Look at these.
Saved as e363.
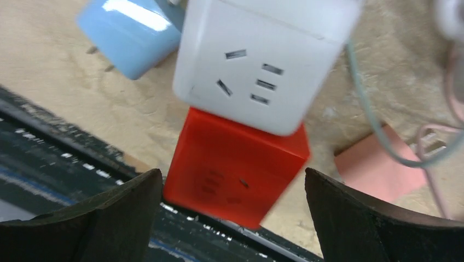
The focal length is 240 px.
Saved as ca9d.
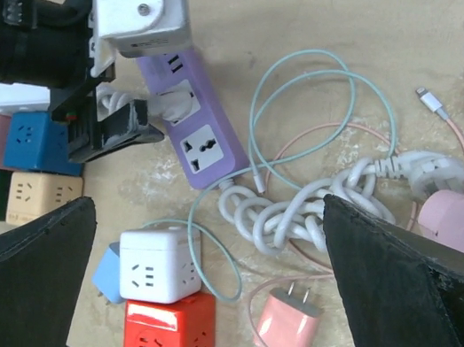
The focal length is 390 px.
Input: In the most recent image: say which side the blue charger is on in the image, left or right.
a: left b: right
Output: a: left
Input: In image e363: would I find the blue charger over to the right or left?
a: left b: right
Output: a: left
